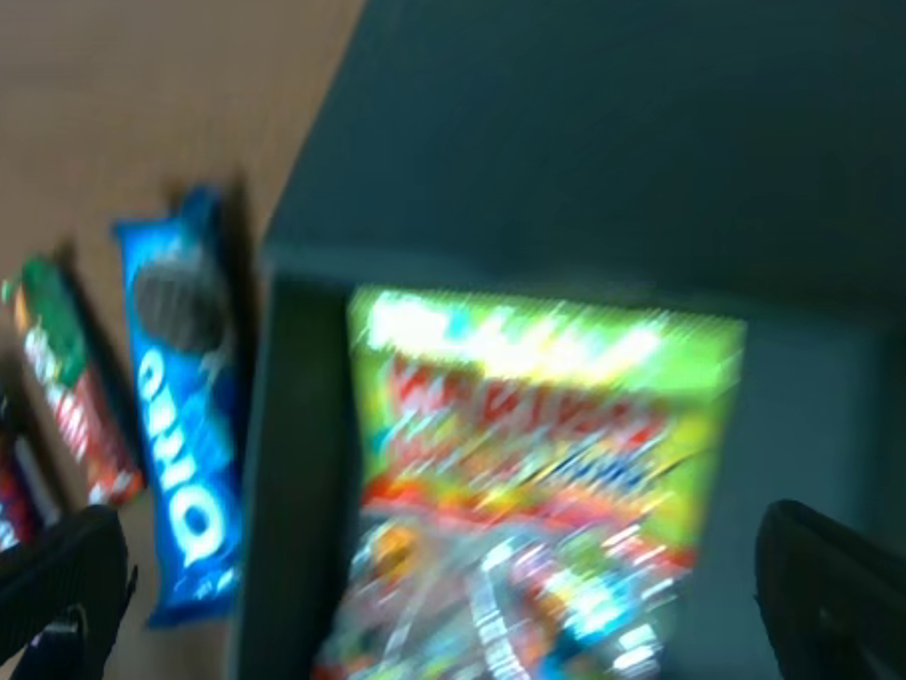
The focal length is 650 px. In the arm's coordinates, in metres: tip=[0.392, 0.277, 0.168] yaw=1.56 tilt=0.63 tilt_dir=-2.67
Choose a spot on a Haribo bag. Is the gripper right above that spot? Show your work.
Haribo bag: at (527, 483)
Spot straight below the gripper: (565, 460)
Error right in the image ≈ -0.014 m
Error up in the image ≈ -0.008 m
Image right, in the arm's axes = (cos(yaw), sin(yaw)) = (cos(1.56), sin(1.56)) = (0.011, 1.000)
Image up, in the arm's axes = (-sin(yaw), cos(yaw)) = (-1.000, 0.011)
Move = error right * image right + error up * image up = -0.014 * (0.011, 1.000) + (-0.008) * (-1.000, 0.011) = (0.008, -0.014) m
Goal = tip + move = (0.392, 0.277) + (0.008, -0.014) = (0.400, 0.263) m
Length of the move = sqrt(0.008^2 + (-0.014)^2) = 0.016 m
Lined up (within 0.02 m)? 0.016 < 0.02, so yes
